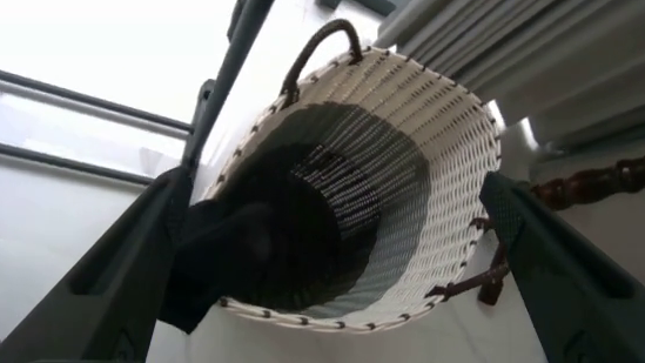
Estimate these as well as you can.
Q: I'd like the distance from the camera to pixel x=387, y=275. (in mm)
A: ~677 mm.
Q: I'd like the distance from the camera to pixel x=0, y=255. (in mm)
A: ~641 mm.
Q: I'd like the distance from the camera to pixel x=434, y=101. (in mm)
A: ~669 mm.
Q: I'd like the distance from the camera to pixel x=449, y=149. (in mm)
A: ~721 mm.
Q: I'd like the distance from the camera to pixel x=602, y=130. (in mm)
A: ~1216 mm.
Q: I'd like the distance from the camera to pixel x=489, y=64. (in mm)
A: ~1039 mm.
